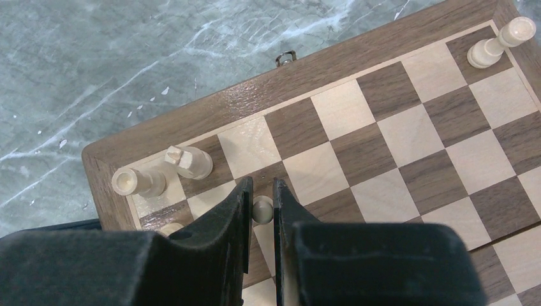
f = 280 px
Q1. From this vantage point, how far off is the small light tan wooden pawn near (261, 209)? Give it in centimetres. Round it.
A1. 14 centimetres

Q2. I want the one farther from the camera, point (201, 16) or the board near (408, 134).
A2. point (201, 16)

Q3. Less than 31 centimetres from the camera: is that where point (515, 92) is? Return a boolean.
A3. true

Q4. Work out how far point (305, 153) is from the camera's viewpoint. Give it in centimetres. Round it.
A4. 17 centimetres

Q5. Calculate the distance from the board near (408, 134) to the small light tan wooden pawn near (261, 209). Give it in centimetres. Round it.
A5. 10 centimetres

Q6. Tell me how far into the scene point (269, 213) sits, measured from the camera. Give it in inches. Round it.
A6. 6 inches

